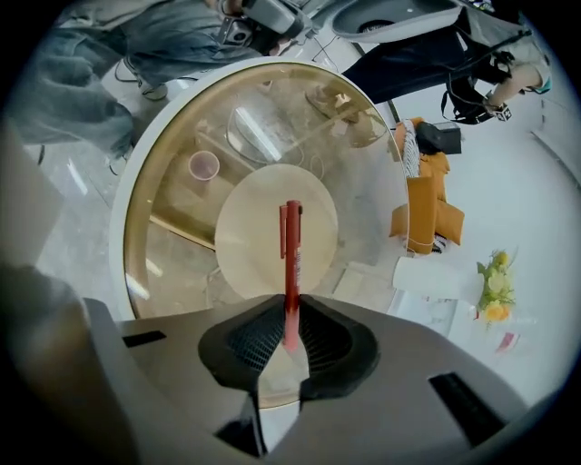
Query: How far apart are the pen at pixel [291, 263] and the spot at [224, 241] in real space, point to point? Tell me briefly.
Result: Around 246 millimeters, point to point.
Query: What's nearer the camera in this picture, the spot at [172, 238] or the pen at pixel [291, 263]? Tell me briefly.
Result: Looks like the pen at pixel [291, 263].
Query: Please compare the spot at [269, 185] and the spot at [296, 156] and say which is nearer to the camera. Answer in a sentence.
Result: The spot at [269, 185] sits closer.
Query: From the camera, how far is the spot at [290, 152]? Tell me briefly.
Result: Approximately 618 millimeters.
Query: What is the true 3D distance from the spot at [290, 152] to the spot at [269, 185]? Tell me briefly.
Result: Somewhere around 361 millimeters.
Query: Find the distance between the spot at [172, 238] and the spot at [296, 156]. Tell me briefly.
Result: Roughly 628 millimeters.
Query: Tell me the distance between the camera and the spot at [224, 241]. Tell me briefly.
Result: Roughly 303 millimeters.
